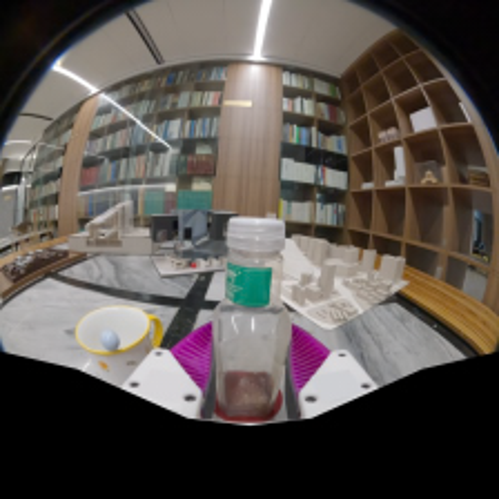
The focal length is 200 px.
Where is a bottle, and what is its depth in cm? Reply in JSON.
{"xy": [252, 328], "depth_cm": 12.4}
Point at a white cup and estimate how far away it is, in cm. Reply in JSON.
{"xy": [132, 326], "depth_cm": 19.7}
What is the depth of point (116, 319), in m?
0.195
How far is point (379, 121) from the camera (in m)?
1.509
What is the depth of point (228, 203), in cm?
219.3
